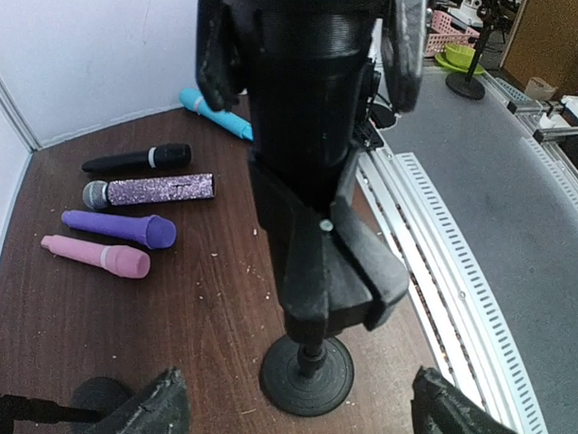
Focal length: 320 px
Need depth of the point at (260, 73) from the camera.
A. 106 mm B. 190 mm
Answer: A. 106 mm
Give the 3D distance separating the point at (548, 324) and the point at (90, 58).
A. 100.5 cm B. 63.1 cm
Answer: A. 100.5 cm
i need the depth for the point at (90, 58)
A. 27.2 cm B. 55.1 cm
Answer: B. 55.1 cm
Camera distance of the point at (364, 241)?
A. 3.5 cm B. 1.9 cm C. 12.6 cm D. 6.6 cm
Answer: C. 12.6 cm
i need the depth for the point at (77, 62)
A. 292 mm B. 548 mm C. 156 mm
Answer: B. 548 mm
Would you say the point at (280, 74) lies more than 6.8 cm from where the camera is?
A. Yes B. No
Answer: A. Yes
